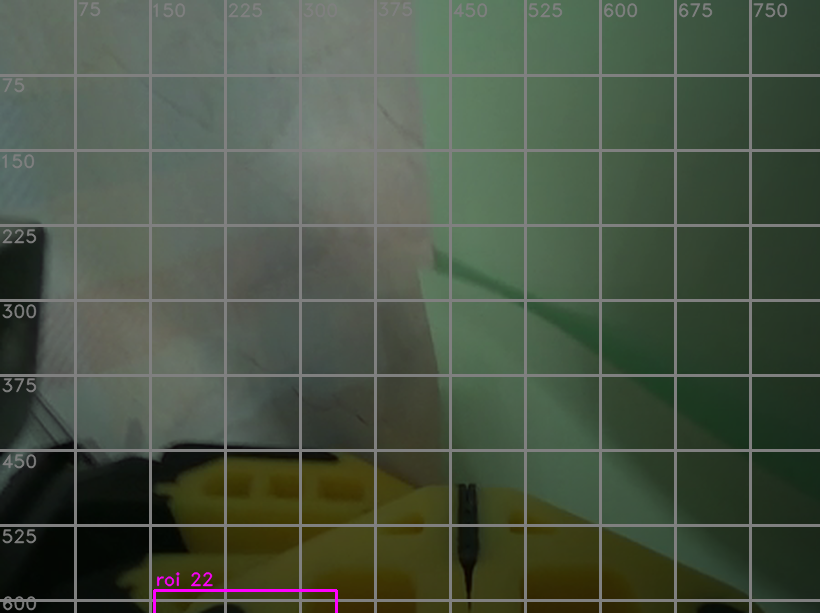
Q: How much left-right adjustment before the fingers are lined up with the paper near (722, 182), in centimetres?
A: From here, 3.1 centimeters to the right.
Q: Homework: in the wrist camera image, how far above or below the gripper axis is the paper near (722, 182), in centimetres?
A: Offset is 4.2 centimeters up.
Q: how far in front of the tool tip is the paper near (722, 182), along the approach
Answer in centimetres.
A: That'd be 1.5 centimeters.
